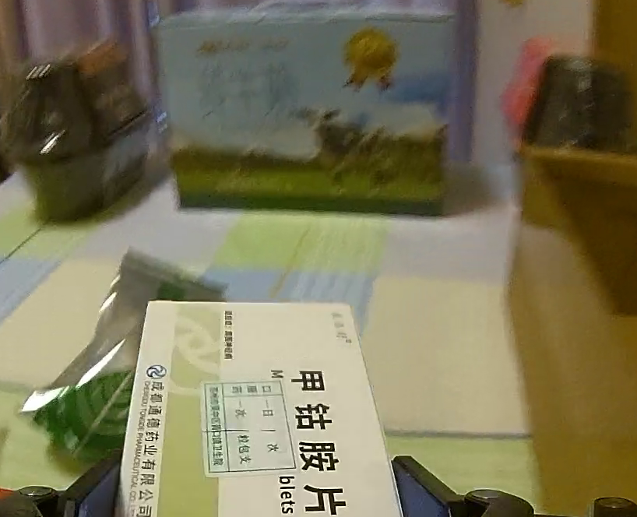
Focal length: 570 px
### Give me the range from the camera to the surface at (36, 338).
41.3cm.

### camera to the surface at (539, 426) distance pls
29.3cm.

### Determine whether the surface at (281, 381) is positioned farther from the camera than the surface at (586, 188). Write 1 for yes and 0 for no.
0

### Along the viewing direction, how far away is the surface at (215, 148)?
56.2cm.

